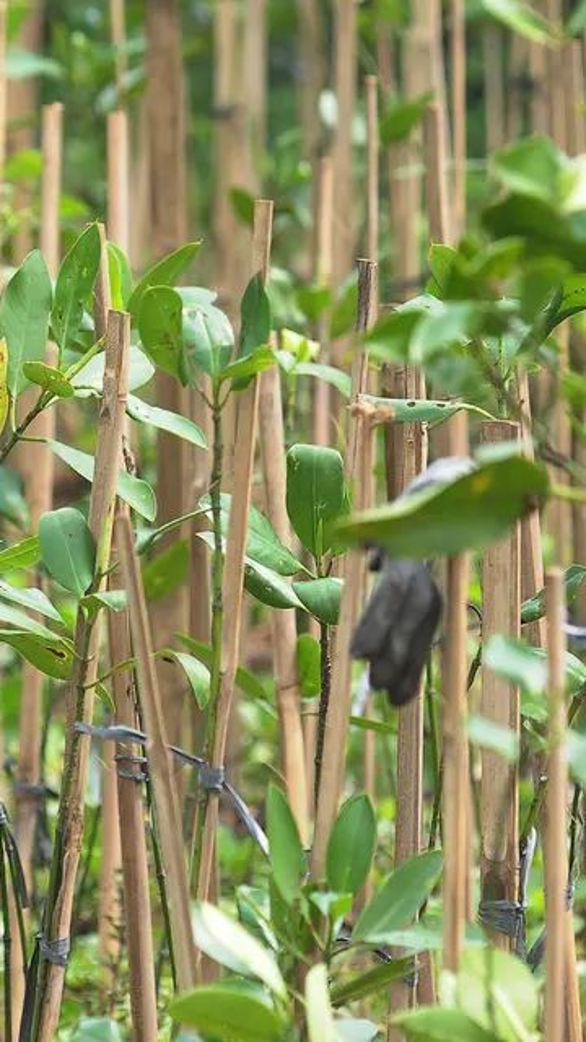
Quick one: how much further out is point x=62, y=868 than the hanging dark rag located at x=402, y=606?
Close to 0.37 meters.
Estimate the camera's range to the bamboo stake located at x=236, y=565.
1.81 meters, roughly.
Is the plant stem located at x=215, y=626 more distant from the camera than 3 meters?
no
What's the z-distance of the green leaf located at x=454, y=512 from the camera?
I'd estimate 1.47 meters.
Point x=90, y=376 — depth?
1.96 meters or so.
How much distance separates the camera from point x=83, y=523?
Maybe 1.87 meters.
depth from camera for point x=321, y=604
Looks like 1.86 meters.
